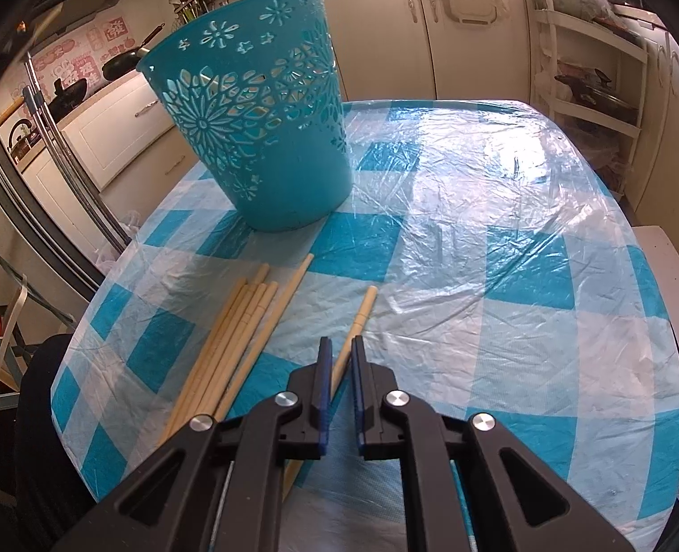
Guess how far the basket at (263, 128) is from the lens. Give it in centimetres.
13.2
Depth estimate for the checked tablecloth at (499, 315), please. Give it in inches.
4.7
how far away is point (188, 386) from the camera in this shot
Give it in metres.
0.134
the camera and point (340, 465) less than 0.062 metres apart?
no
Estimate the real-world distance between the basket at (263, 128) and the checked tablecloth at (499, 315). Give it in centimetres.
15.9
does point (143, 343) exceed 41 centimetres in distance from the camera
no
